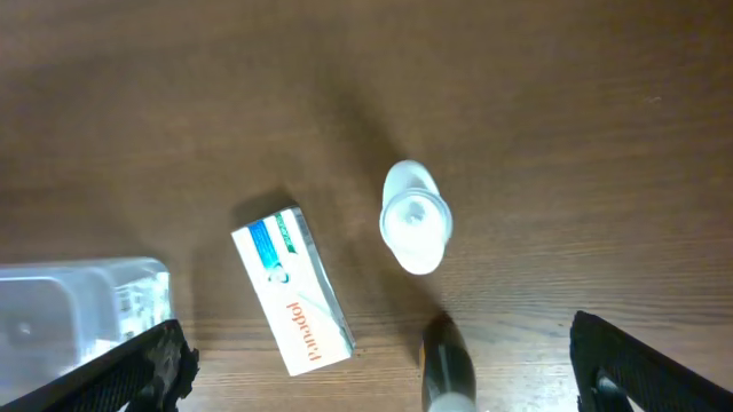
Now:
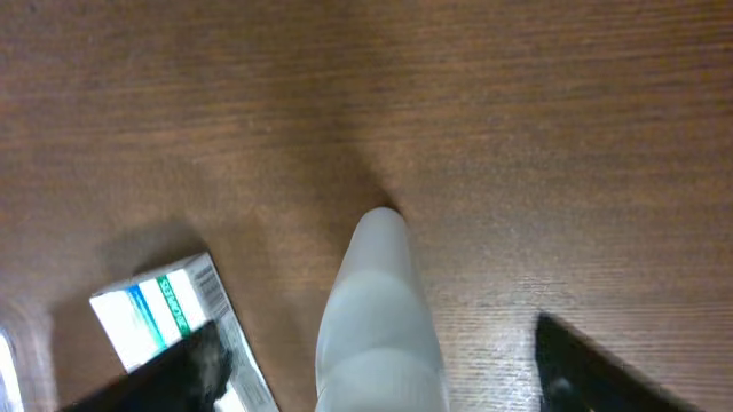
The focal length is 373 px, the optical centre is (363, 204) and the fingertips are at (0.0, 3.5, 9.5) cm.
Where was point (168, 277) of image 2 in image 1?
[281, 214]
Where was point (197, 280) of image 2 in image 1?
[297, 218]
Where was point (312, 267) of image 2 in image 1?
[364, 213]
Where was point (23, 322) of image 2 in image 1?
[176, 263]
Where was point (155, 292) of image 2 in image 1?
[273, 224]
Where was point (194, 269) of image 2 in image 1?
[295, 211]
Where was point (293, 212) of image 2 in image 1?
[351, 180]
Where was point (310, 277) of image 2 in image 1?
[363, 219]
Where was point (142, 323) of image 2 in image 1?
[264, 245]
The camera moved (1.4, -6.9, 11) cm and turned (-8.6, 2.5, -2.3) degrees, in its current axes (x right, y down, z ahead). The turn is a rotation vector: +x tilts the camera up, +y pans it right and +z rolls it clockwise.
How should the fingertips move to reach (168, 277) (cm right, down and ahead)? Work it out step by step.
Same point in image 1: (281, 214)
Lens distortion: small
With the camera's turn undone = (281, 214) rotated by (8.6, -2.5, 2.3) degrees = (264, 154)
Disparity in y = 154 - 277 = -123 px
Pixels from centre = 154 - 204 = -50 px
Depth = (focal length × move down - pixels from centre × move ahead) / disparity = (373 × (-6.9) - (-50) × 11) / (-123) = (-2573.7 - (-550)) / (-123) = -2023.7 / (-123) = 16.5 cm
Right of the camera = (x - centre x) × depth / focal length = (168 - 363) × 16.5 / 373 = -8.6 cm
Down from the camera = (y - centre y) × depth / focal length = (277 - 204) × 16.5 / 373 = 3.2 cm
Offset = (right, down, depth) - fingertips = (-8.6, 3.2, 16.5) - (0.0, 3.5, 9.5) = (-8.6, -0.3, 7.0) cm
Would closing now pinch that exact spot? no
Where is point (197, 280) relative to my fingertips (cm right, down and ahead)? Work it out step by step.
Same point in image 1: (297, 218)
Lens distortion: small
With the camera's turn undone = (297, 218) rotated by (8.6, -2.5, 2.3) degrees = (280, 159)
Disparity in y = 159 - 280 = -121 px
Pixels from centre = 159 - 204 = -45 px
Depth = (focal length × move down - pixels from centre × move ahead) / disparity = (373 × (-6.9) - (-45) × 11) / (-121) = (-2573.7 - (-495)) / (-121) = -2078.7 / (-121) = 17.2 cm
Right of the camera = (x - centre x) × depth / focal length = (197 - 363) × 17.2 / 373 = -7.7 cm
Down from the camera = (y - centre y) × depth / focal length = (280 - 204) × 17.2 / 373 = 3.5 cm
Offset = (right, down, depth) - fingertips = (-7.7, 3.5, 17.2) - (0.0, 3.5, 9.5) = (-7.7, 0.0, 7.7) cm
Would closing now pinch that exact spot? no
